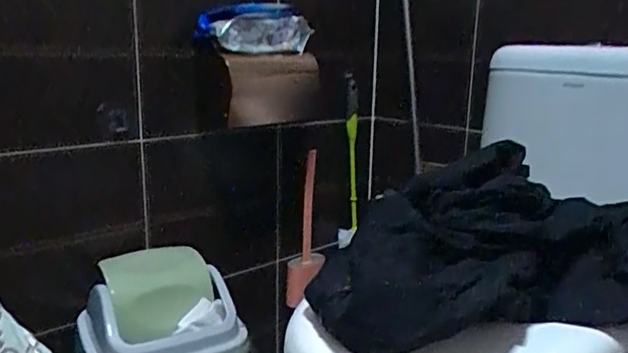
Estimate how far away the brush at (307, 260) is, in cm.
123.1
